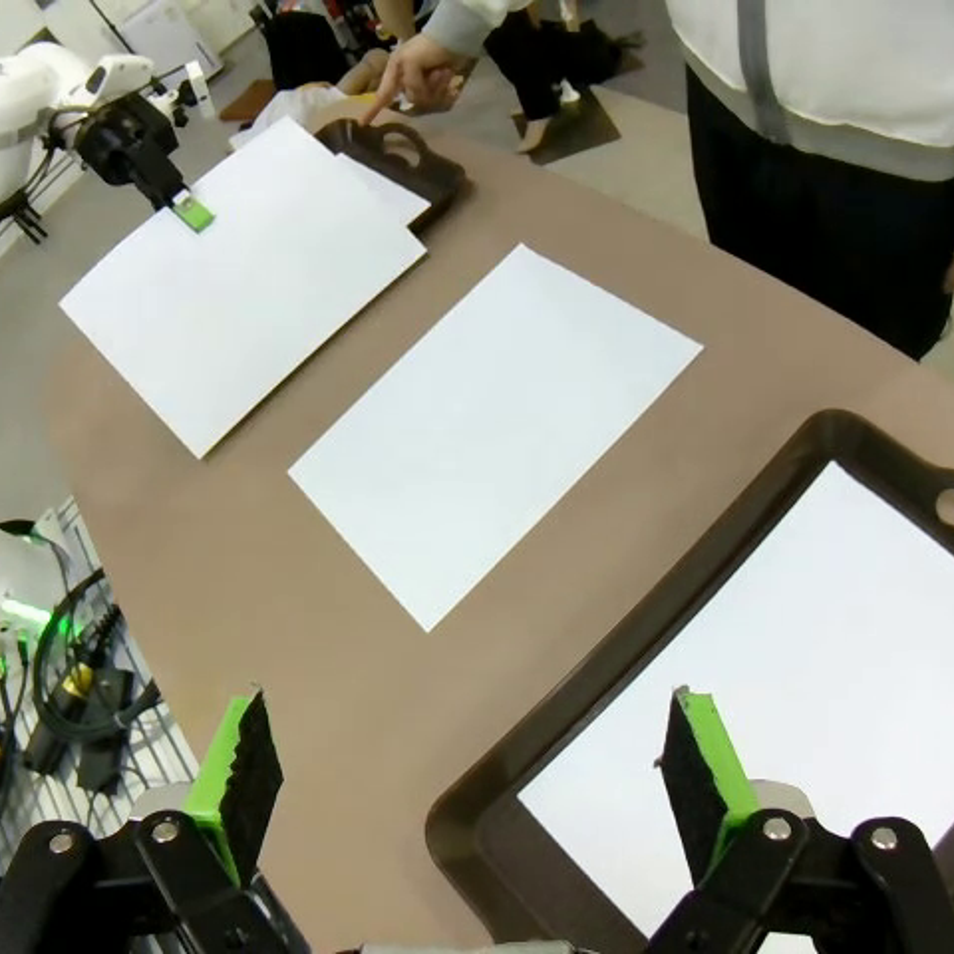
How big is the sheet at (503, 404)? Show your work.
Real size ≈ 29.5 cm
Opposite edges: (356, 552), (613, 295)
Size in the image = √((613 − 356)² + (552 − 295)²) = 363 px
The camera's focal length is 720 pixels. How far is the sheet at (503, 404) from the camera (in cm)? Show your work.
Distance = focal length × real size ÷ size in the image = 720 × 29.5 ÷ 363 = 58.5 cm
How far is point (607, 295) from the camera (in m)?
0.573
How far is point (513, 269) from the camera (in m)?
0.622
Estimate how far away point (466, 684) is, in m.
0.472
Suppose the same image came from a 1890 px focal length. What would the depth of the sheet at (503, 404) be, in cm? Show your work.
Distance = focal length × real size ÷ size in the image = 1890 × 29.5 ÷ 363 = 153.6 cm
